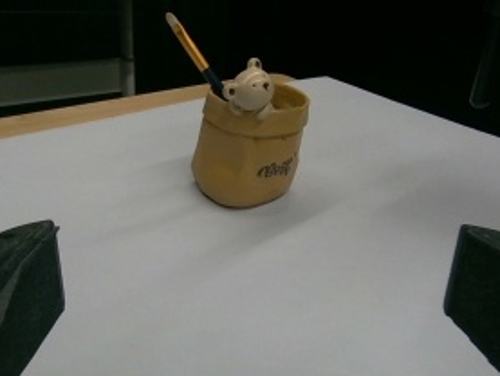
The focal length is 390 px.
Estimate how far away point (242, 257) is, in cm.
26.0
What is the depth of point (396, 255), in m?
0.278
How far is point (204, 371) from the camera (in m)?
0.188
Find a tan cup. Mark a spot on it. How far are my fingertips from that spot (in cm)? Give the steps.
Where the fingertips would meet: pixel (247, 243), depth ≈ 11.4 cm
Tan cup: pixel (246, 152), depth ≈ 27.5 cm
Forward = object depth - fingertip depth = 27.5 - 11.4 = 16.1 cm
Right of the fingertips ≈ 1.3 cm
Down from the fingertips ≈ -5.3 cm
Total distance = √(forward² + right² + down²) = √(16.1² + 1.3² + (-5.3)²) = 17.0 cm
